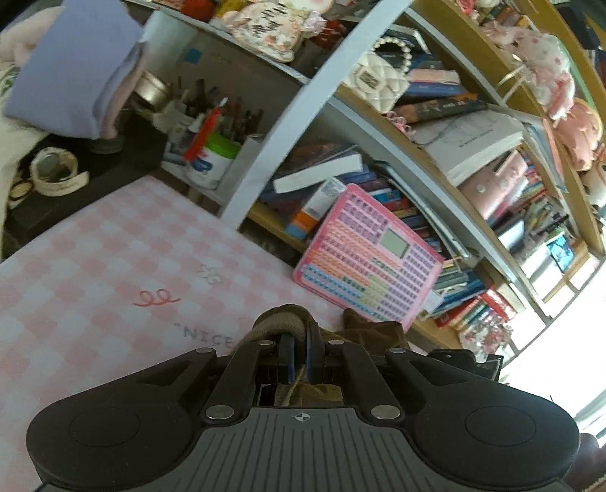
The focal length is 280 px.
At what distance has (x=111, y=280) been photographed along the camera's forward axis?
271mm

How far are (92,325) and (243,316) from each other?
20.3cm

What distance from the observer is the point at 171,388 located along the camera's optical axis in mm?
66

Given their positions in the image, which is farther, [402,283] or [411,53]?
[402,283]

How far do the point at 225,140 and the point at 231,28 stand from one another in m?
0.263

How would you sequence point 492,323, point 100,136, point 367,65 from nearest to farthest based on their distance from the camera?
point 100,136 < point 367,65 < point 492,323

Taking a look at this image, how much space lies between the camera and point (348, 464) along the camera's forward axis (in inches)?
1.72

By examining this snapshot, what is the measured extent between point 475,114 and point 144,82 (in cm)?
66.3

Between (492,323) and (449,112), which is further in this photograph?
(492,323)

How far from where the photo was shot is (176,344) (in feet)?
0.903

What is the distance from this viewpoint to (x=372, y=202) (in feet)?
1.758

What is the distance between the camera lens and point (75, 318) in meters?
0.209

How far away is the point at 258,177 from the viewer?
48.0 cm

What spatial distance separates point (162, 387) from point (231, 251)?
416mm

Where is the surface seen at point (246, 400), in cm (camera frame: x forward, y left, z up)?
(6.6, 1.5, -3.6)

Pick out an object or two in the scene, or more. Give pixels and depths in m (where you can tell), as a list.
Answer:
- pen pot (212, 162): 0.524 m
- mat (94, 272): 0.260 m
- pink keypad toy board (367, 257): 0.556 m
- brown garment (280, 321)
- tape roll (76, 189): 0.268 m

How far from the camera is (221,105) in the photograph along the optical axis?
44.4cm

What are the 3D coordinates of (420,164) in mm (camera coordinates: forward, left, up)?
(493, -226, 189)
